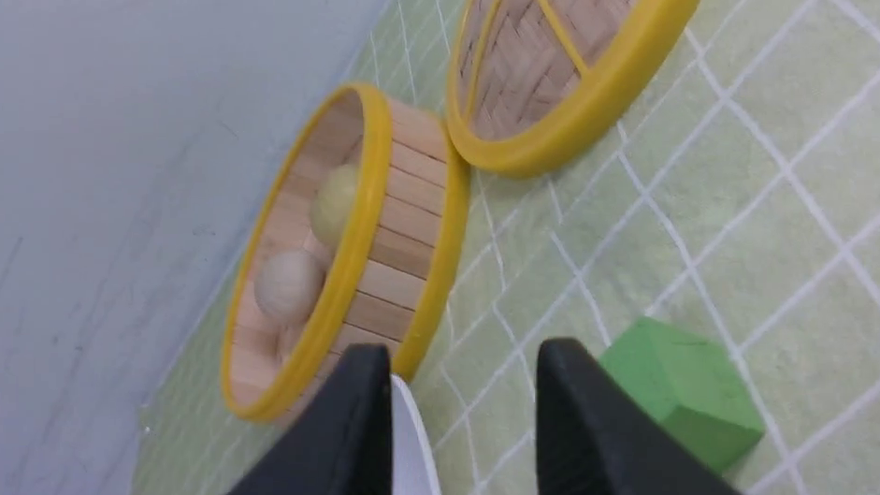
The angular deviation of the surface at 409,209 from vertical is 1°.
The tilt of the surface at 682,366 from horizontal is 89°.
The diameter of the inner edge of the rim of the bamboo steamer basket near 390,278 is 203 millimeters.
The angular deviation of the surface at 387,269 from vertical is 0°.
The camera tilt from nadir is 65°.
